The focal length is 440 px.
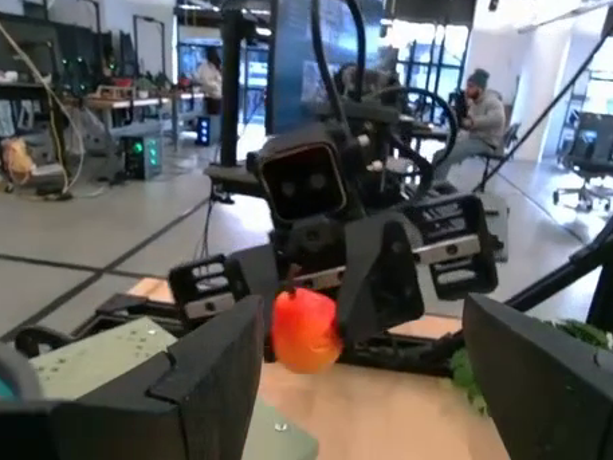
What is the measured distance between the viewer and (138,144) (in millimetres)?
4777

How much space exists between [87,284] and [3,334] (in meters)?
0.543

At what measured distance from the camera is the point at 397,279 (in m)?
0.221

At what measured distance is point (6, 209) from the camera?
3.656m

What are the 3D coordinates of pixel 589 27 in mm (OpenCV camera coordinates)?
(3487, -2493, 5182)

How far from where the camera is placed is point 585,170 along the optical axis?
4762 mm

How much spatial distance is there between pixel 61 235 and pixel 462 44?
16.276 ft

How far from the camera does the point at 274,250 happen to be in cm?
23.5

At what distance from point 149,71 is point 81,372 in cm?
578.2

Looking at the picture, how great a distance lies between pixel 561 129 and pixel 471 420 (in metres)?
5.874

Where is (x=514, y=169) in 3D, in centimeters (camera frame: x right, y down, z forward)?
(272.6, -78.9, 557.0)

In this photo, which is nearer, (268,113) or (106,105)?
(268,113)

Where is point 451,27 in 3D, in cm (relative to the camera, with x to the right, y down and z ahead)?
(181.7, -253.1, 535.2)

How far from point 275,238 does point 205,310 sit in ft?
0.192

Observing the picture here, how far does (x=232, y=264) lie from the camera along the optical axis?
9.48 inches

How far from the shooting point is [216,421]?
7.2cm

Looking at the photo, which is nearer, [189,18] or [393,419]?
[393,419]

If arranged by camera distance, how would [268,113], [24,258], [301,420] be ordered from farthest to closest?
[24,258] > [268,113] > [301,420]

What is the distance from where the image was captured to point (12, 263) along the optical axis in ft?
9.052

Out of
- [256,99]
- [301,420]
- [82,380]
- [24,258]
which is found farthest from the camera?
[24,258]

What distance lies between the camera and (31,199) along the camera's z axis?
155.84 inches

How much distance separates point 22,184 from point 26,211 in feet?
2.113
